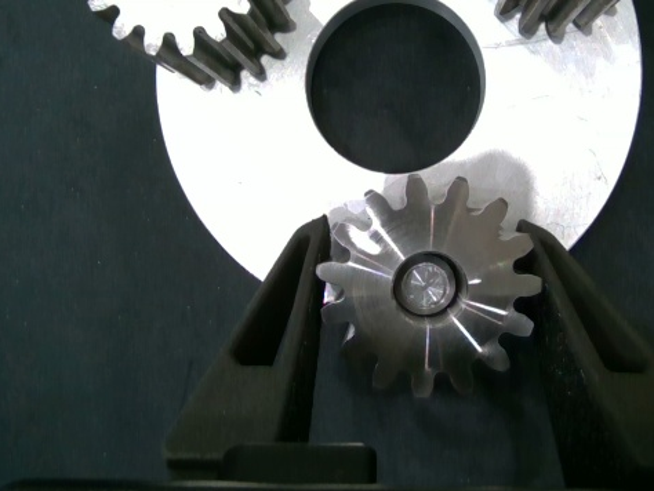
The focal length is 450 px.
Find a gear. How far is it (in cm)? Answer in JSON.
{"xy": [431, 284], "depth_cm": 9.9}
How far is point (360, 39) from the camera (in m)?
0.14
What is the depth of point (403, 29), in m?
0.14
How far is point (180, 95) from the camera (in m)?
0.13
